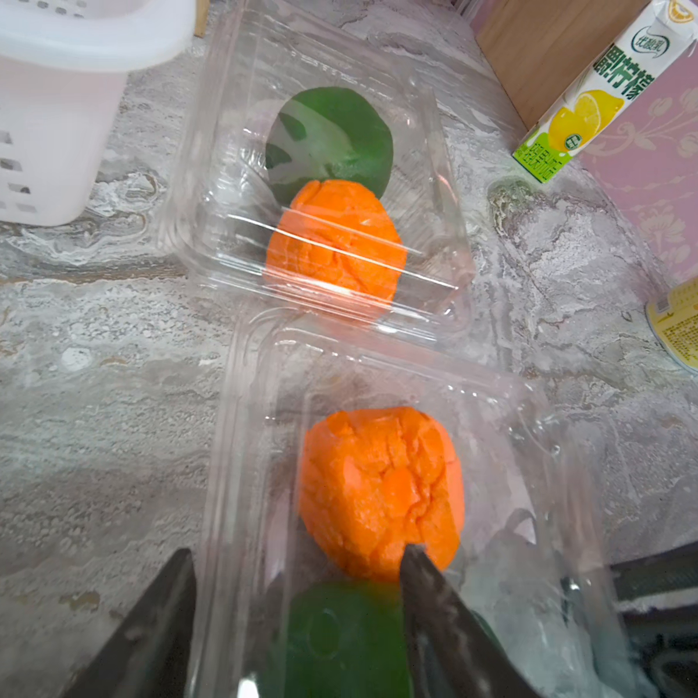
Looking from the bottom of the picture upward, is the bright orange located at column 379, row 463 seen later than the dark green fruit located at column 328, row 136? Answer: no
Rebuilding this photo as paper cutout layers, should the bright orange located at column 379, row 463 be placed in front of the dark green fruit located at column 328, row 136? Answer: yes
